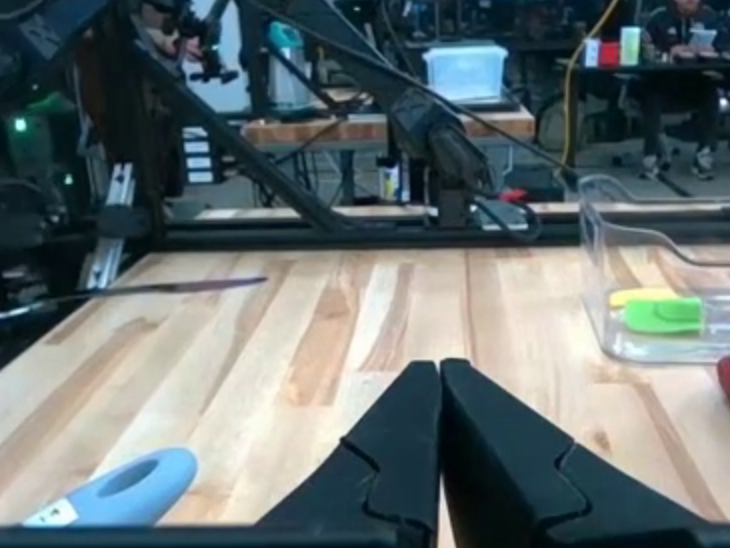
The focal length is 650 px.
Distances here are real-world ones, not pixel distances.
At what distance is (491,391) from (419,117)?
642 mm

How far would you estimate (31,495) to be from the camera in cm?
37.7

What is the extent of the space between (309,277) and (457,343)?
215 millimetres

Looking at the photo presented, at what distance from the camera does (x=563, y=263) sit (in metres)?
0.678

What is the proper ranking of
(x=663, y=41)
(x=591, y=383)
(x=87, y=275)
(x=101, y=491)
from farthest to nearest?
(x=663, y=41)
(x=87, y=275)
(x=591, y=383)
(x=101, y=491)

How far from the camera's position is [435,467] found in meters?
0.071

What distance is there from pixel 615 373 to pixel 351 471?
43.7 centimetres

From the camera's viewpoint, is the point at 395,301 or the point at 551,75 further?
the point at 551,75

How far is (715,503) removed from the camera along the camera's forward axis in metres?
0.332

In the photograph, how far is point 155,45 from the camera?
2.427 feet

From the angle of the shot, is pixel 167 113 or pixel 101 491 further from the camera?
pixel 167 113

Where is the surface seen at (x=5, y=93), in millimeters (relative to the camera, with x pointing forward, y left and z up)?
(627, 338, 170)

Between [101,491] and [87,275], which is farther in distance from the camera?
[87,275]

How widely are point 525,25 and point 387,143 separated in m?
2.521

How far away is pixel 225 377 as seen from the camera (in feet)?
1.625

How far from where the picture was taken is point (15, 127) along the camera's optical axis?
642mm

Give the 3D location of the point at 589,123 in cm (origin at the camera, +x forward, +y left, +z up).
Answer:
(371.4, -129.7, 87.1)

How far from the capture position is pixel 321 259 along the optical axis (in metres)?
0.736

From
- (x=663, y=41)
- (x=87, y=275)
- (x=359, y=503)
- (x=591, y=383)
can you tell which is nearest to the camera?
(x=359, y=503)

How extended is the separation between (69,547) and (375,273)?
65.1 centimetres

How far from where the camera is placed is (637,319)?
1.713 ft

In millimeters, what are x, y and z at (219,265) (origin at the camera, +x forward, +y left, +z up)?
(734, 162, 10)

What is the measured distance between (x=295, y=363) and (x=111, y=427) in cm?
13.9
